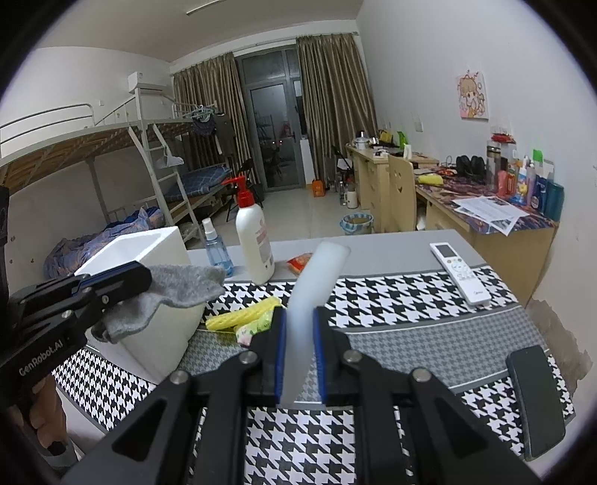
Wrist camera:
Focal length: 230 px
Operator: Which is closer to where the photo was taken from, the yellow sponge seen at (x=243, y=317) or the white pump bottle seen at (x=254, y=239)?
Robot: The yellow sponge.
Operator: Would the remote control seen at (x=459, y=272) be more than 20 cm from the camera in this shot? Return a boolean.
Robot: True
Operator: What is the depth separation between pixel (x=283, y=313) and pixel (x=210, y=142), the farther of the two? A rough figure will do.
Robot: 336 cm.
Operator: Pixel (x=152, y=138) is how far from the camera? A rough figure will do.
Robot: 237 cm.
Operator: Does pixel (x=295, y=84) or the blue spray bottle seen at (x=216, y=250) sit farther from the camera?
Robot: Pixel (x=295, y=84).
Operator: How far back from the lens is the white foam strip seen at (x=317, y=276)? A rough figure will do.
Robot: 14 cm.
